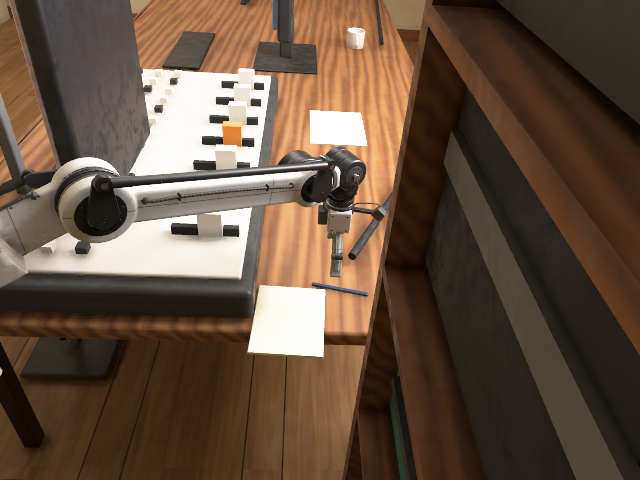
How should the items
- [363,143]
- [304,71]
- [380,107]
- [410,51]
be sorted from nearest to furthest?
[363,143], [380,107], [304,71], [410,51]

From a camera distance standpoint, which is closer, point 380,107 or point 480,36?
point 480,36

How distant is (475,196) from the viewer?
0.62 m

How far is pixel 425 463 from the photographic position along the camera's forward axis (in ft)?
2.04

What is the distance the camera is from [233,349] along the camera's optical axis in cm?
209.9

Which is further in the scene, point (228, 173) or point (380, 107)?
point (380, 107)

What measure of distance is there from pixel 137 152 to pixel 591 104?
1.18 metres

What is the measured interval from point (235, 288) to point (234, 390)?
891 mm

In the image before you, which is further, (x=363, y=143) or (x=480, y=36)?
(x=363, y=143)

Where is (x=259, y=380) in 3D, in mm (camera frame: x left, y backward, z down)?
(233, -1988, 542)

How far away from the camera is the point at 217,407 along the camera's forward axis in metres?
1.88

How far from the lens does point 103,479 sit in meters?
1.65

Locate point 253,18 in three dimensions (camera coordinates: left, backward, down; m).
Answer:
(0.419, -3.251, -1.397)

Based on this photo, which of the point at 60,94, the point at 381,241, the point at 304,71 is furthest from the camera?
the point at 304,71

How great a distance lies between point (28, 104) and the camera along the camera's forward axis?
3.76 m

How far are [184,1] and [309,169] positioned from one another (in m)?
3.05

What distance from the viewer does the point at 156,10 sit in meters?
3.26

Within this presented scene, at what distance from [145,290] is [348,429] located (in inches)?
39.76

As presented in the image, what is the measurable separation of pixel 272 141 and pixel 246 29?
4.860 ft

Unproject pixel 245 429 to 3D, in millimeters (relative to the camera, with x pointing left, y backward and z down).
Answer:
(263, -1821, 669)

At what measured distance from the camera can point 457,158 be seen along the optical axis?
0.70 m

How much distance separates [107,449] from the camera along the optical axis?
1.73 m

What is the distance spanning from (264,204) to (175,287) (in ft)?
1.12
